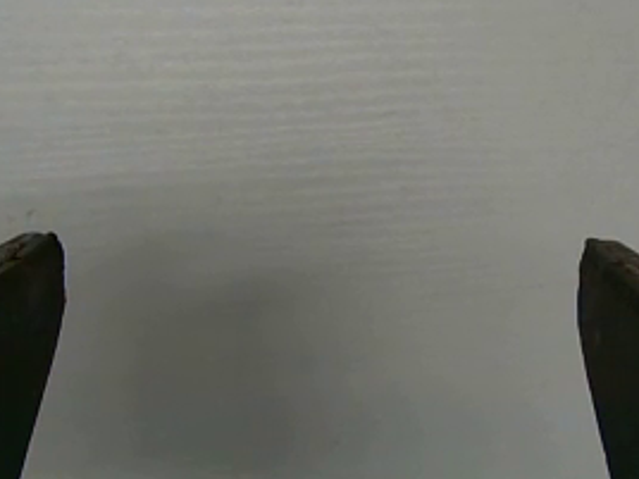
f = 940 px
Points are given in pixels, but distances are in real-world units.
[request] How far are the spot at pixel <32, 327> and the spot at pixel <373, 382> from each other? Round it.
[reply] 19 cm
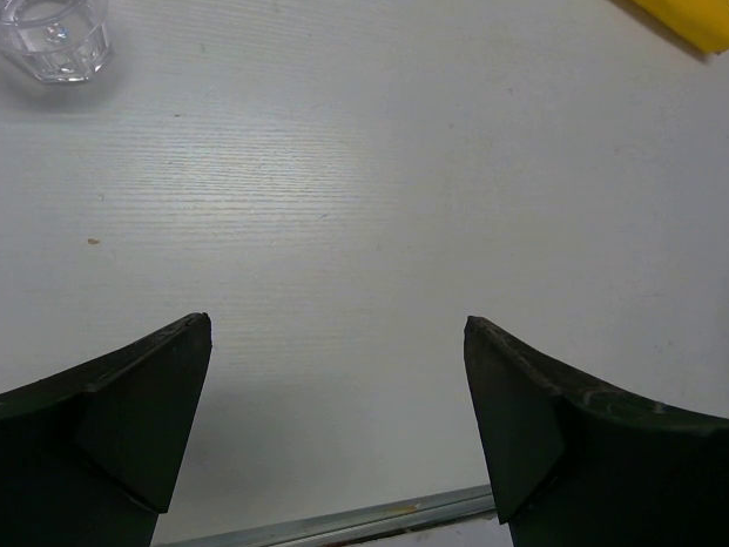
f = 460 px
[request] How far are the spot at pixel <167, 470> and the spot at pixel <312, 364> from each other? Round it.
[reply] 23 cm
